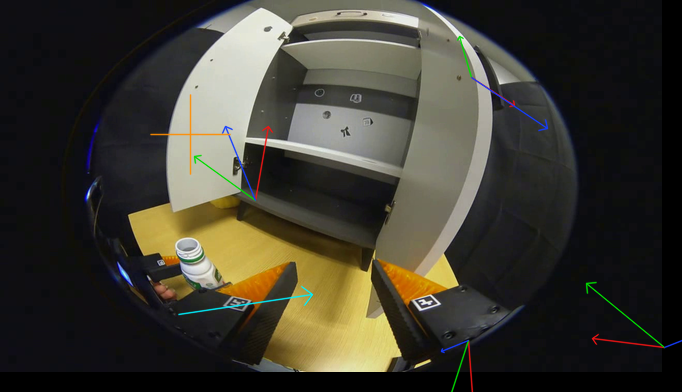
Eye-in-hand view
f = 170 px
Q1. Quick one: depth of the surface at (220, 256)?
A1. Approximately 13.5 in.

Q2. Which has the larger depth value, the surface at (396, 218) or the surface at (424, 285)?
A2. My answer is the surface at (396, 218).

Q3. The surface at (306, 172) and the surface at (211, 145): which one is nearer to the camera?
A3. Going with the surface at (211, 145).

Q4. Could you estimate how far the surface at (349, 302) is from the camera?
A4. Around 12.3 in.

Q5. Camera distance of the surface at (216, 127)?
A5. Looks like 12.6 in.

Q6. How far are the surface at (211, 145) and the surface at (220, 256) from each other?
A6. 13.4 in

